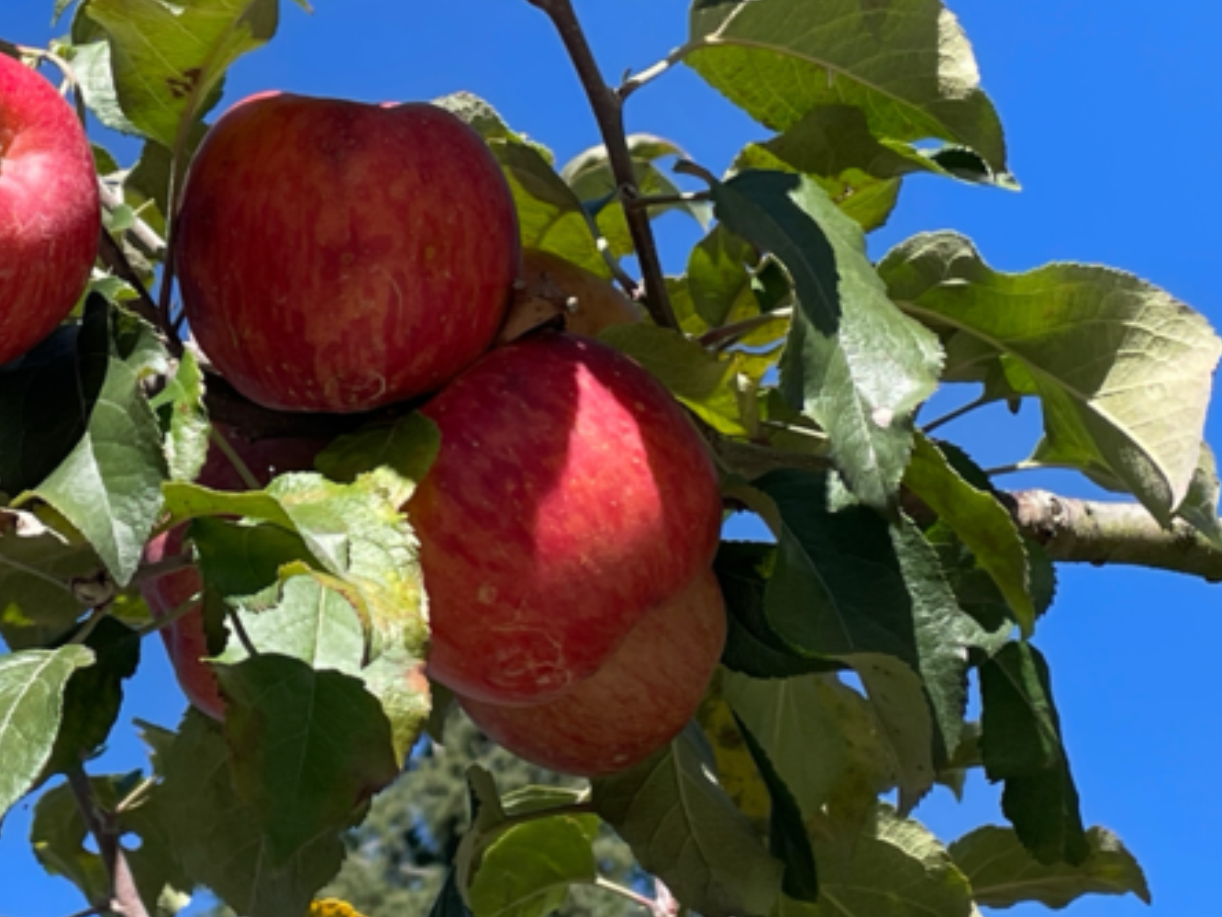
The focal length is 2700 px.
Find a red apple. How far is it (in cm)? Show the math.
Pixel: (557, 516)
Edge pixels: (494, 703), (609, 351)
Span in pixels = √((609 - 494)² + (703 - 351)²) = 370 px
Real span ≈ 7.9 cm
Depth = focal length × real span / span in pixels = 2700 × 7.9 / 370 = 57.6 cm
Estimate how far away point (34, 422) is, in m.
0.56
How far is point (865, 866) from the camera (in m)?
0.69
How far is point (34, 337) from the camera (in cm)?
57.7
